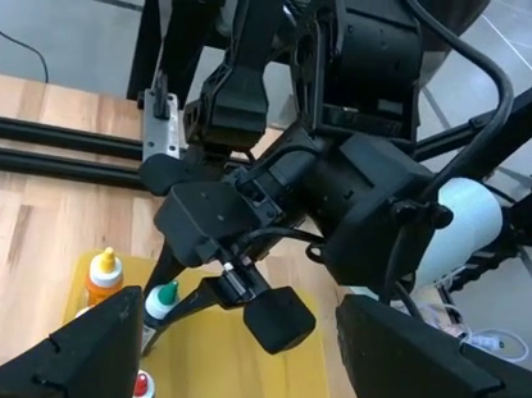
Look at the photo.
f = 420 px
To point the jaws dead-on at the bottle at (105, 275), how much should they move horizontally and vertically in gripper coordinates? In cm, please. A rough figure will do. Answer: Move the gripper 10 cm to the left and 10 cm down.
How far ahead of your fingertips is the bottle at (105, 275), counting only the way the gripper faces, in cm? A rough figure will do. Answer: 23 cm along the approach axis.
